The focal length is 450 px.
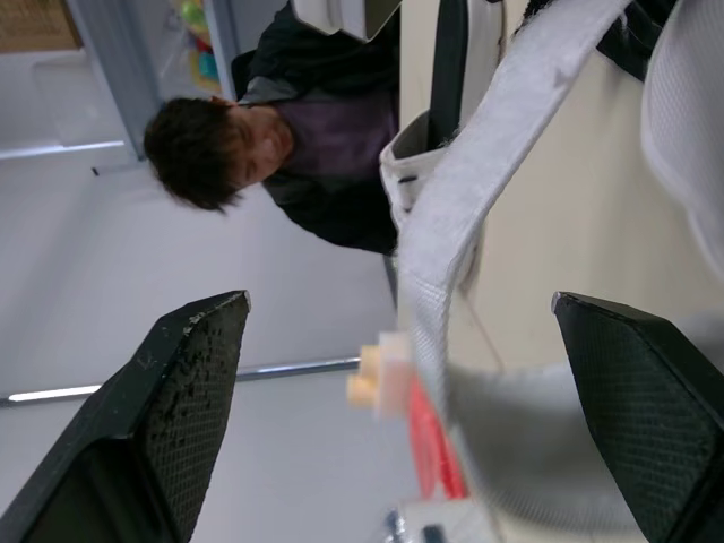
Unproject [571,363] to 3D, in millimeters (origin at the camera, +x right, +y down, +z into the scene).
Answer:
(45, 20, 96)

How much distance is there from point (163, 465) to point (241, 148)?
88.0 cm

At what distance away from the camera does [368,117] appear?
0.91 m

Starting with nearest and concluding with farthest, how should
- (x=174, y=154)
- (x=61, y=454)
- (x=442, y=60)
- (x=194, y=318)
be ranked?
(x=61, y=454), (x=194, y=318), (x=442, y=60), (x=174, y=154)

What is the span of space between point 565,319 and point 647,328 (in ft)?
0.09

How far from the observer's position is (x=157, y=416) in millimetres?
60

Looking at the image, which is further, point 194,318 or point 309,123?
point 309,123

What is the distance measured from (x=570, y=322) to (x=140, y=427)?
8.4 cm

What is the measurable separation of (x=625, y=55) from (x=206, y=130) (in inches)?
32.05

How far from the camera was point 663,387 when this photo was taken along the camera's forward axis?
0.06 meters

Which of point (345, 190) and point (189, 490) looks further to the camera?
point (345, 190)

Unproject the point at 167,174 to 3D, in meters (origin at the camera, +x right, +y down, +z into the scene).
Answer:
(-0.384, -0.189, 0.870)

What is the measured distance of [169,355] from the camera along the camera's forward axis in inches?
2.58

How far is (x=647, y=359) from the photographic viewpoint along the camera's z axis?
6.8 cm

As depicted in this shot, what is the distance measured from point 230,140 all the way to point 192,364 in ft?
2.85

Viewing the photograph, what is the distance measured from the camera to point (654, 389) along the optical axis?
66 millimetres

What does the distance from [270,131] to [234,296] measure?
85.5 cm

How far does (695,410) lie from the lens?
0.193ft

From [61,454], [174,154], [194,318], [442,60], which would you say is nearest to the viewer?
[61,454]

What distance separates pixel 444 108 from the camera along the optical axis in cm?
36.8

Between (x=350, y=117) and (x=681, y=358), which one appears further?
(x=350, y=117)

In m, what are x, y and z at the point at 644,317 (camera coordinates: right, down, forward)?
(0.048, 0.008, 0.076)

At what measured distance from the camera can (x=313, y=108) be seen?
0.90m
